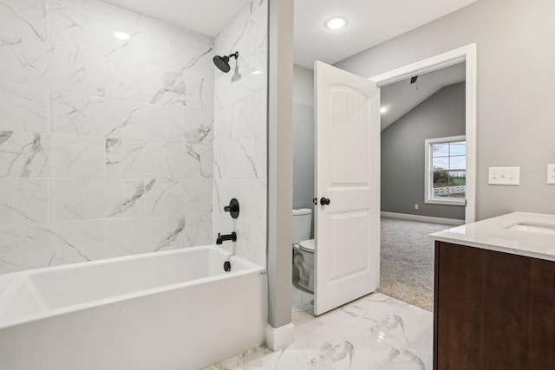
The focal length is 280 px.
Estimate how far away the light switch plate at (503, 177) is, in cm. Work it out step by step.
Edges: (488, 176), (519, 176)
Actual span ≈ 21.1 cm
Apparent span = 519 - 488 = 31 px
Distance = focal length · actual span / apparent span = 280 · 21.1 / 31 = 190.6 cm
